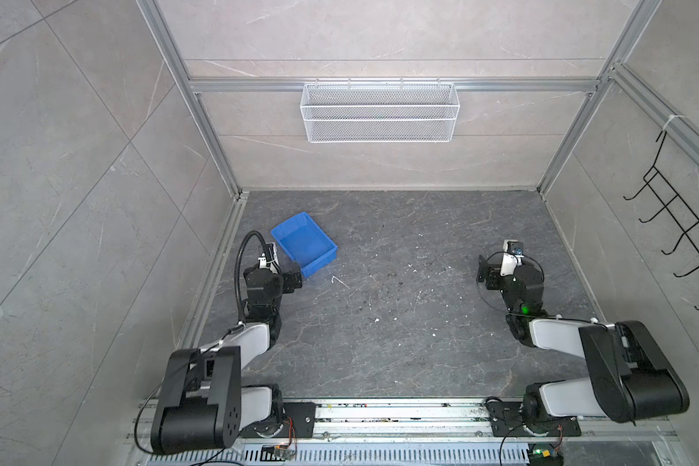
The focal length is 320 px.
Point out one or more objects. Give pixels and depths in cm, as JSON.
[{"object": "white wire mesh basket", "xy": [436, 118], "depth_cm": 90.1}]
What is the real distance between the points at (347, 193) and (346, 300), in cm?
43.9
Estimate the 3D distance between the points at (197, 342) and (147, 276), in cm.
22.1
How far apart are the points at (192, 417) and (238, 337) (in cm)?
14.3
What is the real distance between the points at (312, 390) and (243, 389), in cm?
22.8
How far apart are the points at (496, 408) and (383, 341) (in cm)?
30.9
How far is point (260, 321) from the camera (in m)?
0.662
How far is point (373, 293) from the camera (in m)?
0.962
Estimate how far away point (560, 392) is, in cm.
60.1
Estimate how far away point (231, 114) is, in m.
1.025
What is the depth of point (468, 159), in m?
1.172
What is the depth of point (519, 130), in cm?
107.8
